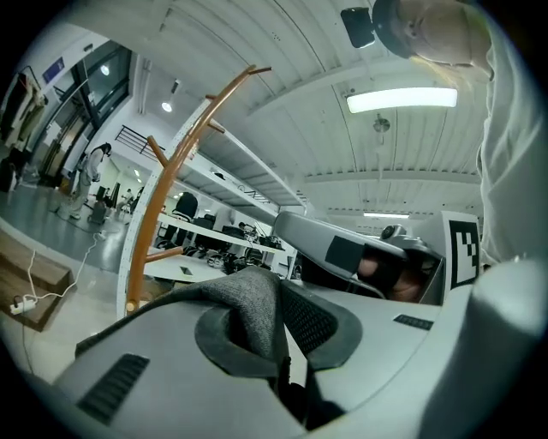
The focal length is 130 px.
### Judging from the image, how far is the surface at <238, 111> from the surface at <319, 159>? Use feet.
5.7

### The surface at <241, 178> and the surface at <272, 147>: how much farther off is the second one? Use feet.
2.0

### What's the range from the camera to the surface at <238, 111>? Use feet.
5.1

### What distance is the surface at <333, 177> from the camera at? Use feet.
8.7

